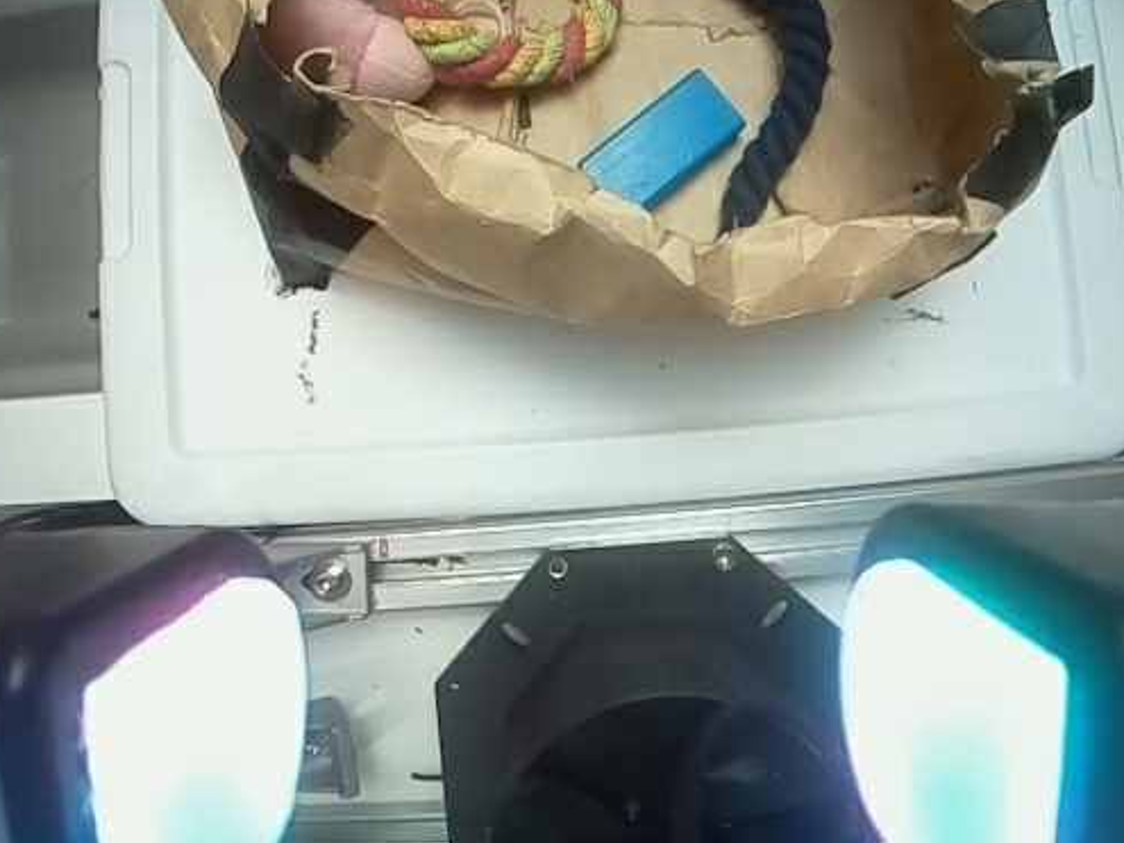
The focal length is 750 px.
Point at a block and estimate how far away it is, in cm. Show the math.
Location: (661, 137)
Edges: (639, 114), (689, 176)
Span in the image = sqrt((689 - 639)^2 + (176 - 114)^2) = 80 px
Physical span ≈ 3.0 cm
Distance = focal length * physical span / span in the image = 750 * 3.0 / 80 = 28.1 cm
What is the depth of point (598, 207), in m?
0.18
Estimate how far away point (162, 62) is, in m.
0.29
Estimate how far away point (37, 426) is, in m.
0.30
